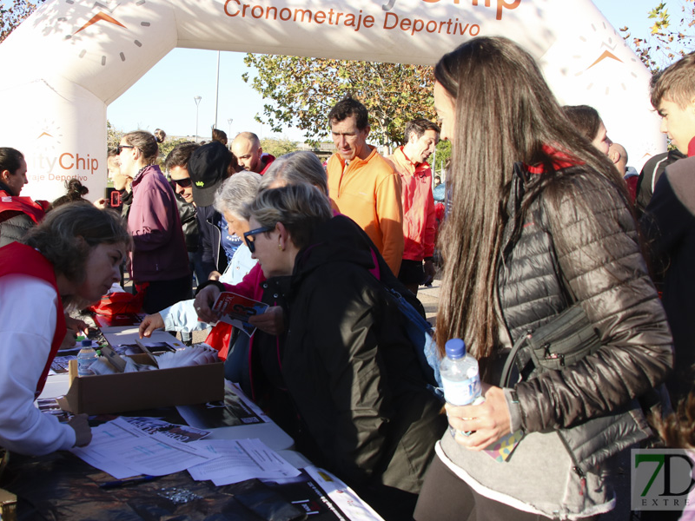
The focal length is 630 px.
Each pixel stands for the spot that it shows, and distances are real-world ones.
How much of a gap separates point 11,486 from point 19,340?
0.43 meters

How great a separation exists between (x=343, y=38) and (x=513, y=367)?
595 centimetres

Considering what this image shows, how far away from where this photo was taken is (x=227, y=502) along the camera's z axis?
5.39 feet

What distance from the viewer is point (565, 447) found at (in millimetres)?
1371

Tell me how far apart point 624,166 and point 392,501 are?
3.70 m

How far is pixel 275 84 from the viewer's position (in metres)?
17.8

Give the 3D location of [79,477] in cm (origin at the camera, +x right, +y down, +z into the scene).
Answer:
(-76, 62, 174)

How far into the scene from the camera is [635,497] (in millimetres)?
1530

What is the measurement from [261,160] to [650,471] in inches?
173

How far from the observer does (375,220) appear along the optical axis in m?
4.32

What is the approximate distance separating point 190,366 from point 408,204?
10.4ft

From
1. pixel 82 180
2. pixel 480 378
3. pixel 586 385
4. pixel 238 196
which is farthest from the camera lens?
pixel 82 180

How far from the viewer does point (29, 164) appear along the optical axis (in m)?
5.99

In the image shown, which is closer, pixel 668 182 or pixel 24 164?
pixel 668 182

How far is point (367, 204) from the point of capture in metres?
4.32

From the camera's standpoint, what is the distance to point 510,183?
56.1 inches

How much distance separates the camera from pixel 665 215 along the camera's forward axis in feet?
6.76

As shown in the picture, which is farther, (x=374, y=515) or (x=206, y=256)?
(x=206, y=256)

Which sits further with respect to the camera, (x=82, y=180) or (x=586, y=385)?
(x=82, y=180)

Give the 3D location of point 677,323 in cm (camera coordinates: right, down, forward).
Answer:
(101, 19, 204)

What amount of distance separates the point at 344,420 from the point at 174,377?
0.74 meters

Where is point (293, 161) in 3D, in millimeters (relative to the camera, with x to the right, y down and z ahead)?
(-290, -529, 3343)

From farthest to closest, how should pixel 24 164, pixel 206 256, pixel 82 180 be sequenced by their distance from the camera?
1. pixel 82 180
2. pixel 206 256
3. pixel 24 164
